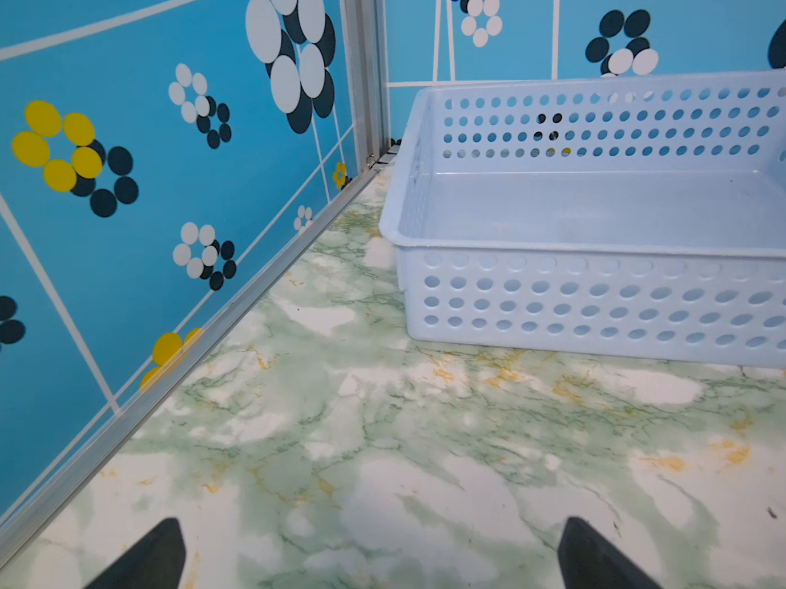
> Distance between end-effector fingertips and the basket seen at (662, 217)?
About 377 millimetres
